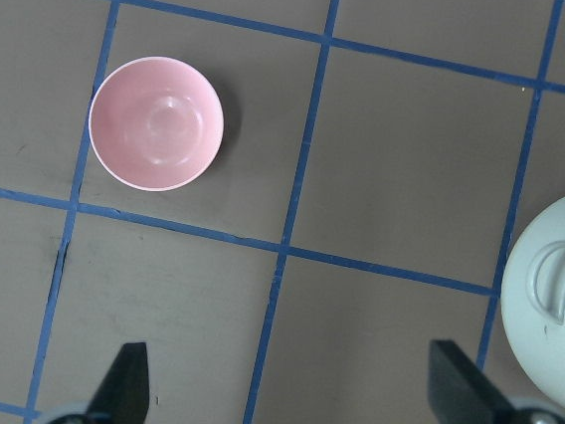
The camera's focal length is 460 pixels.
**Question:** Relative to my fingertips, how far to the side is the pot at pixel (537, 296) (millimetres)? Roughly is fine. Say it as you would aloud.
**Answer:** Right two hundred ninety millimetres

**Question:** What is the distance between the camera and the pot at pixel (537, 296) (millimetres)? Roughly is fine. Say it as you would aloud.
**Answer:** Four hundred eighty-one millimetres

